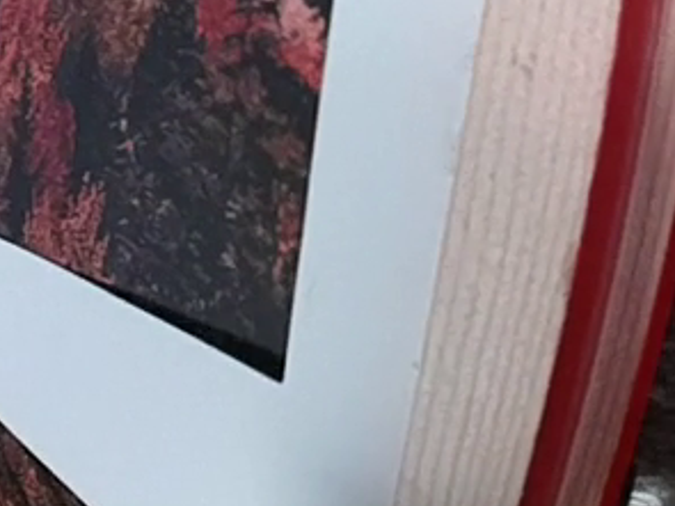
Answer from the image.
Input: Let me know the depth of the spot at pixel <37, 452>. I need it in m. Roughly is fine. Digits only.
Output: 0.18
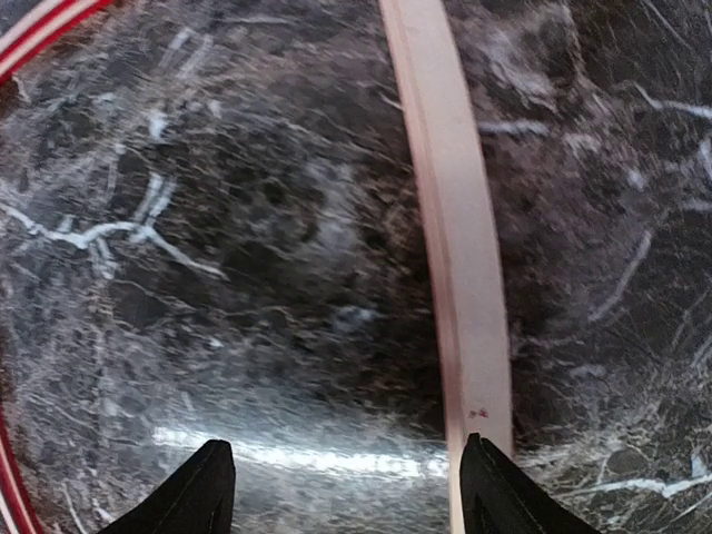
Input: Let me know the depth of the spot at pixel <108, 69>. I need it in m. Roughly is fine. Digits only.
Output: 0.16
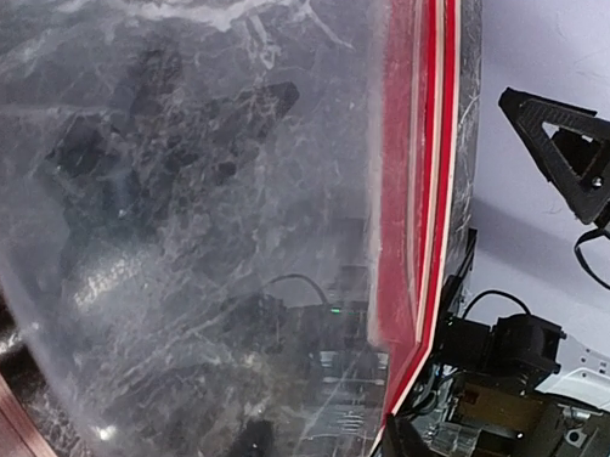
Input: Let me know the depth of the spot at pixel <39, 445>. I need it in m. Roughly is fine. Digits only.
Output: 0.08
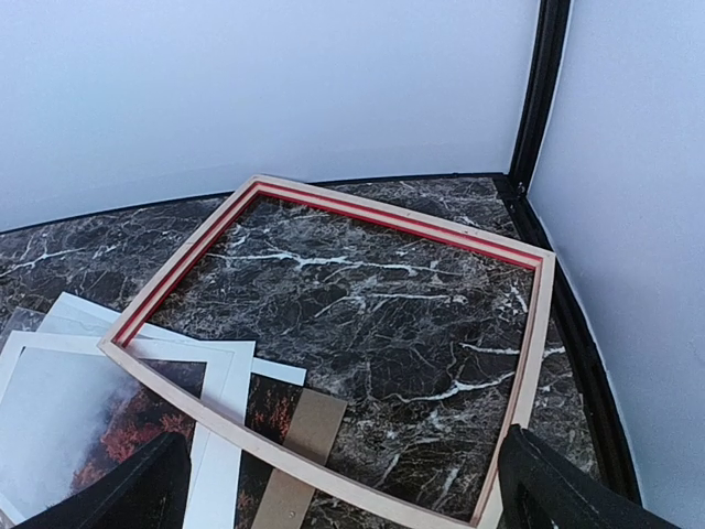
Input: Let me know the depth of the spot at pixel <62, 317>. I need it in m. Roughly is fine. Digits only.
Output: 0.42
